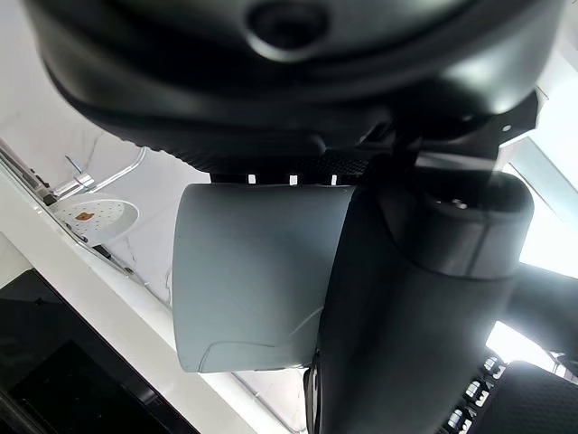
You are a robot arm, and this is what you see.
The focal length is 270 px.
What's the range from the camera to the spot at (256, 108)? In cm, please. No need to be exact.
5 cm.
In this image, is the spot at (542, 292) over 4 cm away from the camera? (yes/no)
Yes.
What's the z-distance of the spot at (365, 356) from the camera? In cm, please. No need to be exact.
6 cm.
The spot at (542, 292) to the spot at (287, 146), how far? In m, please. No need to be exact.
0.07 m.
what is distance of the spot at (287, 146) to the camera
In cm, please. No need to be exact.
7 cm.
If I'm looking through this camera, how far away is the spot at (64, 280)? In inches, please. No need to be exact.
12 in.
